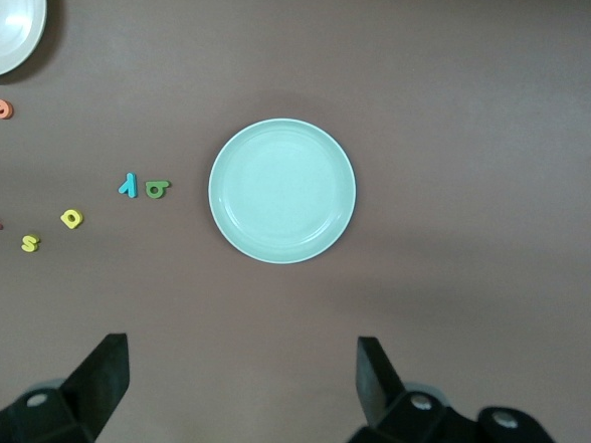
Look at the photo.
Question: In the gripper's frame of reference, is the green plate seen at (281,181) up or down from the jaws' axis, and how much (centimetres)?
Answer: up by 4.6

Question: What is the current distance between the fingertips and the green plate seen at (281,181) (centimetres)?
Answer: 39.2

